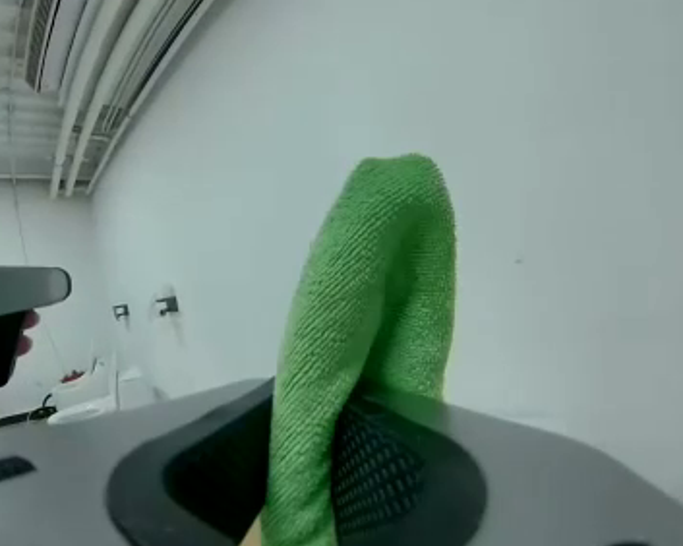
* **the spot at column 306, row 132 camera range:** 89.6 cm
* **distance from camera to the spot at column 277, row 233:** 102.2 cm
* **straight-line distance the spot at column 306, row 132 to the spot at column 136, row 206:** 171.0 cm
